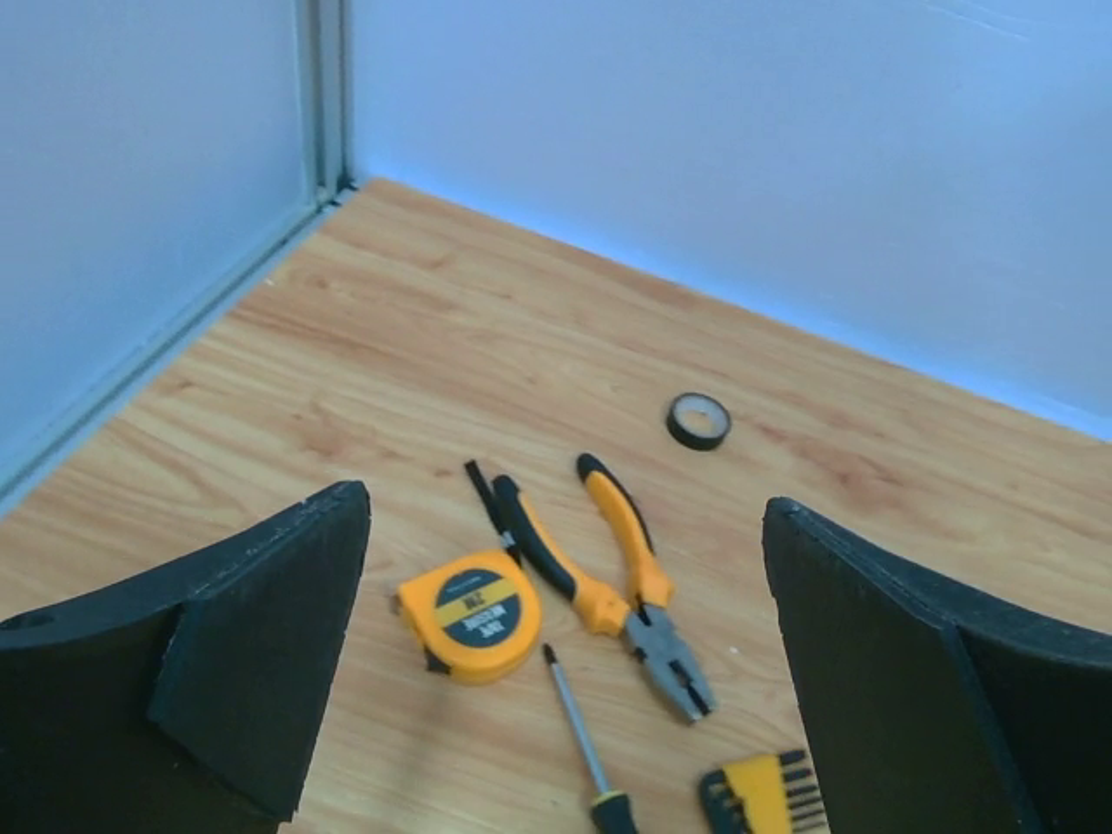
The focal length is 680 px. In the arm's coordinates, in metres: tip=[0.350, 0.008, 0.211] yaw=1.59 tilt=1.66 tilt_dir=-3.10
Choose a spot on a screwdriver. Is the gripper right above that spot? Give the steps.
Screwdriver: pixel (612, 808)
Going straight down, the gripper lands at: (460, 785)
Error right in the image ≈ 0.063 m
Error up in the image ≈ -0.007 m
Image right, in the arm's axes = (cos(yaw), sin(yaw)) = (cos(1.59), sin(1.59)) = (-0.019, 1.000)
Image up, in the arm's axes = (-sin(yaw), cos(yaw)) = (-1.000, -0.019)
Move = error right * image right + error up * image up = 0.063 * (-0.019, 1.000) + (-0.007) * (-1.000, -0.019) = (0.006, 0.063) m
New position = tip + move = (0.350, 0.008) + (0.006, 0.063) = (0.356, 0.071) m
Length of the move = sqrt(0.006^2 + 0.063^2) = 0.063 m
Lined up (within 0.02 m)? 0.063 >= 0.02, so no
